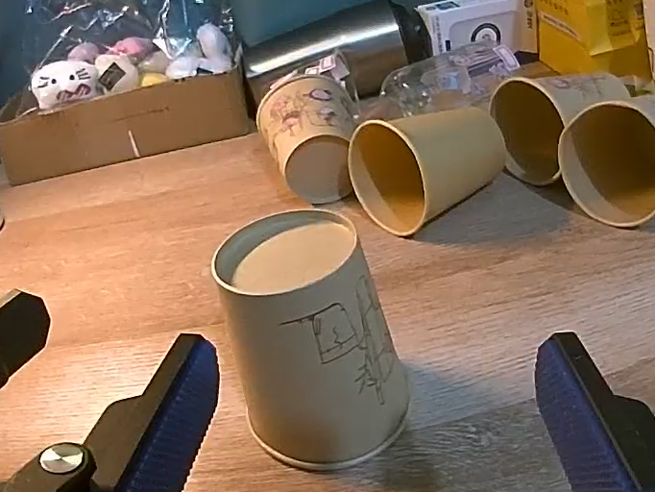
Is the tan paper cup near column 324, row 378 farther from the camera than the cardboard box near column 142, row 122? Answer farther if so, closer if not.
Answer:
Closer.
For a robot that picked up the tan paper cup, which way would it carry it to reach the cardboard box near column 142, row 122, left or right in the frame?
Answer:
Left.
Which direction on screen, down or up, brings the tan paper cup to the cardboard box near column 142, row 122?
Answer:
Up.
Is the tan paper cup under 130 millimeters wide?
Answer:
Yes.
